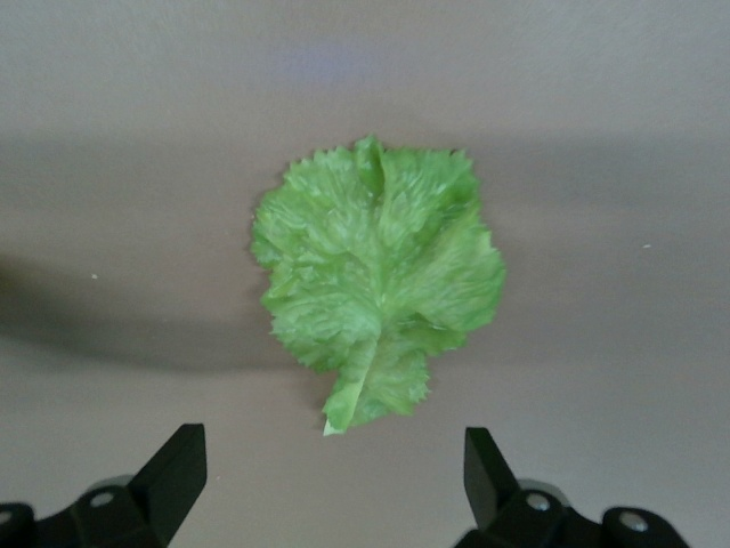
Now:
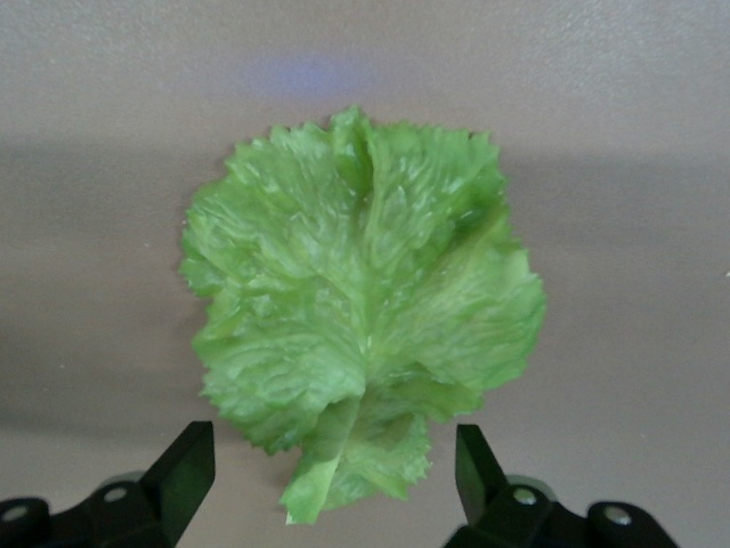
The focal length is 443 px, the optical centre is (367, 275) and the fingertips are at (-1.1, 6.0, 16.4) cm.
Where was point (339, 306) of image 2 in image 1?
[361, 273]
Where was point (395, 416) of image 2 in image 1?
[402, 352]
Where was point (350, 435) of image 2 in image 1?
[370, 368]
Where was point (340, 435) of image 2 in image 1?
[364, 364]
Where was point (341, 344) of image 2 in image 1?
[363, 300]
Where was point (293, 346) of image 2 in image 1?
[331, 301]
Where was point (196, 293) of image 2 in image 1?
[262, 266]
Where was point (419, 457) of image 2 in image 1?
[420, 384]
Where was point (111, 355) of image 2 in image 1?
[200, 311]
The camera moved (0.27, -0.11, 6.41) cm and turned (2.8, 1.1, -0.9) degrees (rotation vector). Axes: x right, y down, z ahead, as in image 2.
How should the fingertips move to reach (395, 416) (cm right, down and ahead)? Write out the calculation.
Same point in image 1: (402, 352)
Lens distortion: small
Corrected for the turn = (402, 352) rotated by (-2.8, -1.1, 0.9) degrees = (392, 375)
Shift in y = 375 - 416 = -41 px
Pixels from centre = 375 - 275 = 100 px
Depth = (focal length · move down - pixels from centre · move ahead) / shift = (443 · (-0.11) - 100 · 6.41) / (-41) = (-48.73 - 641) / (-41) = -689.73 / (-41) = 16.8 cm
Right of the camera = (x - centre x) · depth / focal length = (395 - 367) · 16.8 / 443 = 1.1 cm
Down from the camera = (y - centre y) · depth / focal length = (416 - 275) · 16.8 / 443 = 5.3 cm
Offset = (right, down, depth) - fingertips = (1.1, 5.3, 16.8) - (-1.1, 6.0, 16.4) = (2.2, -0.7, 0.4) cm
Between the fingers? maybe
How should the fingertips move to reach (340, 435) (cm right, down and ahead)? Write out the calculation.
Same point in image 1: (364, 364)
Lens distortion: small
Corrected for the turn = (364, 364) rotated by (-2.8, -1.1, 0.9) degrees = (354, 387)
Shift in y = 387 - 435 = -48 px
Pixels from centre = 387 - 275 = 112 px
Depth = (focal length · move down - pixels from centre · move ahead) / shift = (443 · (-0.11) - 112 · 6.41) / (-48) = (-48.73 - 717.92) / (-48) = -766.65 / (-48) = 16.0 cm
Right of the camera = (x - centre x) · depth / focal length = (340 - 367) · 16.0 / 443 = -1.0 cm
Down from the camera = (y - centre y) · depth / focal length = (435 - 275) · 16.0 / 443 = 5.8 cm
Offset = (right, down, depth) - fingertips = (-1.0, 5.8, 16.0) - (-1.1, 6.0, 16.4) = (0.1, -0.2, -0.4) cm
Between the fingers? yes
